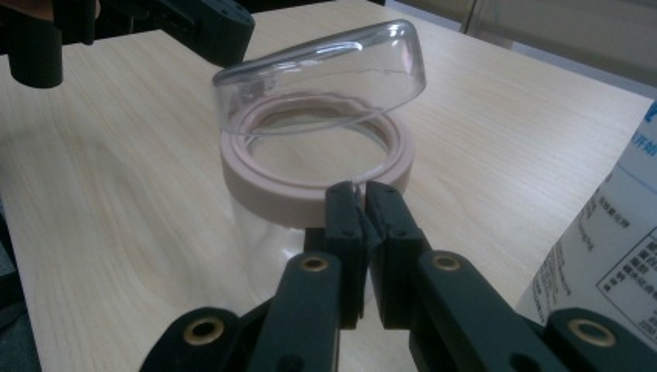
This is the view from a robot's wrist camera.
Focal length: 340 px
**Question:** Estimate the distance between the camera and point (532, 31). (in mm)
**Answer:** 1346 millimeters, roughly.

**Question:** From where the camera stands, is point (127, 293) or point (16, 163) closer?
**Answer:** Point (127, 293), I think.

**Question:** From the camera, how far is point (625, 104)? (in mm)
**Answer:** I'd say 379 millimeters.

**Question:** Say the depth of point (502, 137). (in mm)
**Answer:** Approximately 315 millimeters.

